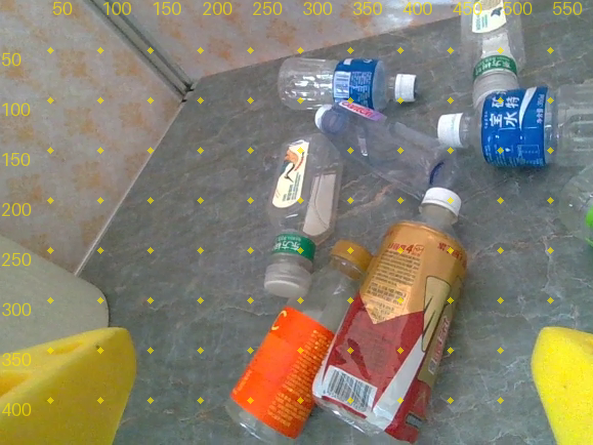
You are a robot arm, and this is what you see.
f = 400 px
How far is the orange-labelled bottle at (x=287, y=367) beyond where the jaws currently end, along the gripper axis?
133 mm
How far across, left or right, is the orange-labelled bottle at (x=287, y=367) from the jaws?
32 mm to the left
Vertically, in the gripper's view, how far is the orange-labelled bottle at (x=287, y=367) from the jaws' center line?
162 mm down
